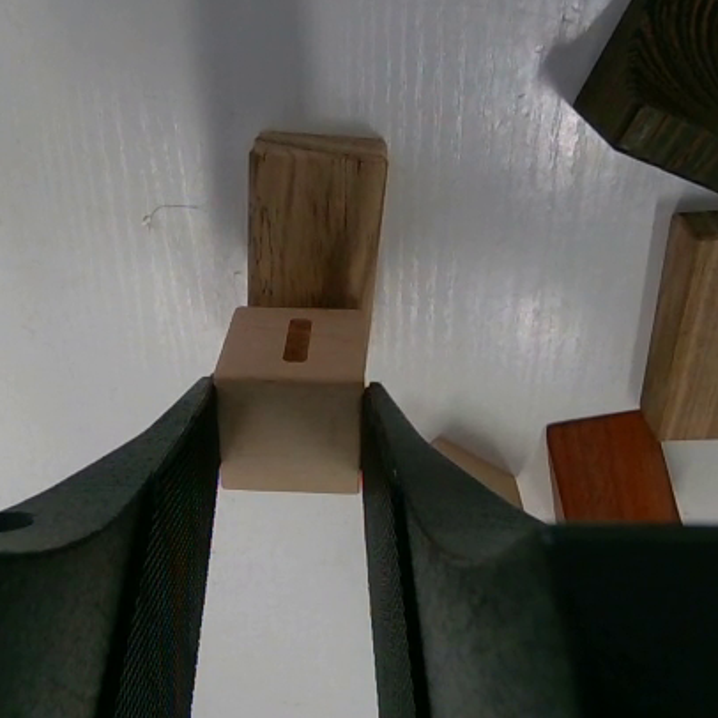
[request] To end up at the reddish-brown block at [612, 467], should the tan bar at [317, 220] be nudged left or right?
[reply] right
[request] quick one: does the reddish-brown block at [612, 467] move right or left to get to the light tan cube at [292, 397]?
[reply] left
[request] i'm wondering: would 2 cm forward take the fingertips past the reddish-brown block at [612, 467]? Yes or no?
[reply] yes
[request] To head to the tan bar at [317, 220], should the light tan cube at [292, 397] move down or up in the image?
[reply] up
